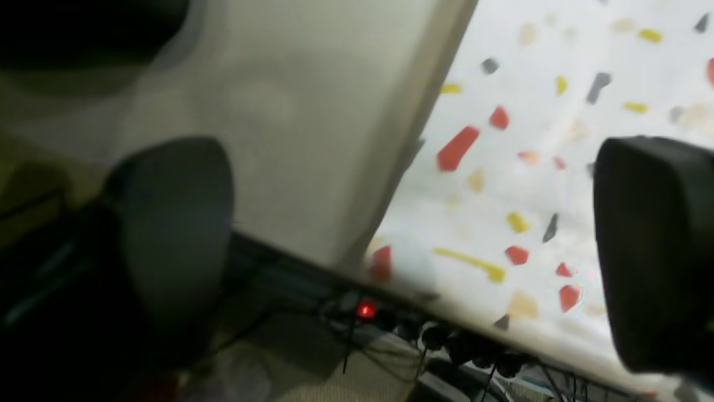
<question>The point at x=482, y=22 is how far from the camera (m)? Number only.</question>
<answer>0.212</answer>
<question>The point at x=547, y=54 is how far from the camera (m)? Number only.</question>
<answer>0.215</answer>
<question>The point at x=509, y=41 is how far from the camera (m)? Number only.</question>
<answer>0.214</answer>
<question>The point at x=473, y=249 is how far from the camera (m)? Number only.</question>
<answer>0.207</answer>
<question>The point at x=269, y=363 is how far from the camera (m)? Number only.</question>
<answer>1.043</answer>
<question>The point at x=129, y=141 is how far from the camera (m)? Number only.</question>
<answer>0.250</answer>
